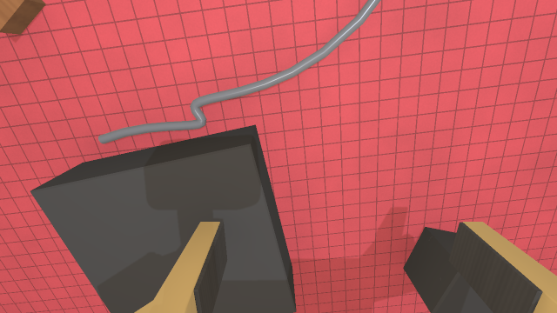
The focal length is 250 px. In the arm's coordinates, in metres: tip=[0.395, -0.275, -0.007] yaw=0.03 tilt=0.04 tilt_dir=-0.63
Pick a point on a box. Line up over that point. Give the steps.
Box: at (160, 212)
Going straight down, the gripper lands at: (321, 192)
Error right in the picture ~ -0.086 m
Error up in the picture ~ 0.011 m (as if seen from straight overhead; perspective puts the point's pixel below the landing spot)
Picture right, in the arm's axes = (cos(yaw), sin(yaw)) = (cos(0.03), sin(0.03)) = (1.000, 0.030)
Picture up, in the arm's axes = (-sin(yaw), cos(yaw)) = (-0.030, 1.000)
Move = error right * picture right + error up * picture up = -0.086 * (1.000, 0.030) + 0.011 * (-0.030, 1.000) = (-0.086, 0.008) m
New position = tip + move = (0.395, -0.275) + (-0.086, 0.008) = (0.309, -0.267) m
Distance to move = sqrt((-0.086)**2 + 0.008**2) = 0.086 m
Already lined up (within 0.02 m)? 0.086 >= 0.02, so no
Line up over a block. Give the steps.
Block: at (440, 276)
Going straight down, the gripper lands at: (321, 192)
Error right in the picture ~ 0.069 m
Error up in the picture ~ -0.042 m
Picture right, in the arm's axes = (cos(yaw), sin(yaw)) = (cos(0.03), sin(0.03)) = (1.000, 0.030)
Picture up, in the arm's axes = (-sin(yaw), cos(yaw)) = (-0.030, 1.000)
Move = error right * picture right + error up * picture up = 0.069 * (1.000, 0.030) + (-0.042) * (-0.030, 1.000) = (0.070, -0.040) m
New position = tip + move = (0.395, -0.275) + (0.070, -0.040) = (0.465, -0.315) m
Distance to move = sqrt(0.070**2 + (-0.040)**2) = 0.081 m
Already lined up (within 0.02 m)? 0.081 >= 0.02, so no
